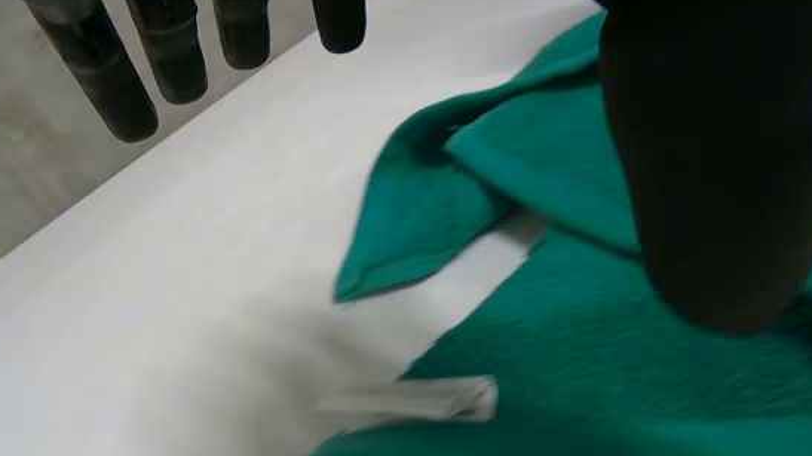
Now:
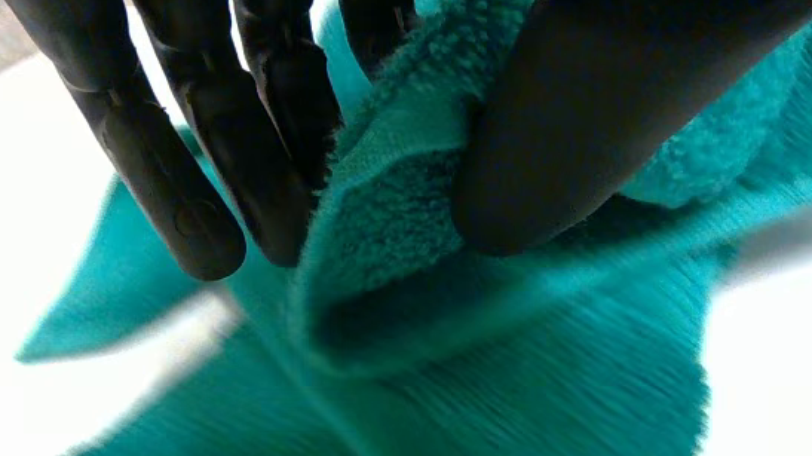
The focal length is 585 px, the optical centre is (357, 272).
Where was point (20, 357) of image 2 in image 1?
[334, 301]
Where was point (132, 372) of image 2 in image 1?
[448, 294]
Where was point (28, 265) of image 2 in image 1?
[302, 242]
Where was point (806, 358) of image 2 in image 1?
out of view
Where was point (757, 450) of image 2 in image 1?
out of view
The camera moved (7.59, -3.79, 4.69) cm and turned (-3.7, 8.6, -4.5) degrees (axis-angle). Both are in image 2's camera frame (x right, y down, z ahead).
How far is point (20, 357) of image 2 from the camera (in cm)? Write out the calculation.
Same point in image 1: (334, 301)
Lens distortion: small
Without the rotation = (334, 301) rotated by (3.7, -8.6, 4.5) degrees = (244, 258)
Parallax in x = 244 - 20 = 224 px
Pixels from centre = 244 - 357 = -113 px
Depth = (focal length * move right - pixels from centre * move ahead) / parallax = (585 * 7.59 - (-113) * 4.69) / 224 = (4440.15 - (-529.97)) / 224 = 4970.12 / 224 = 22.2 cm
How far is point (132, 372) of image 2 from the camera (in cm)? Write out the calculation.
Same point in image 1: (448, 294)
Lens distortion: small
Without the rotation = (448, 294) rotated by (3.7, -8.6, 4.5) degrees = (359, 260)
Parallax in x = 359 - 132 = 227 px
Pixels from centre = 359 - 357 = 2 px
Depth = (focal length * move right - pixels from centre * move ahead) / parallax = (585 * 7.59 - 2 * 4.69) / 227 = (4440.15 - 9.38) / 227 = 4430.77 / 227 = 19.5 cm
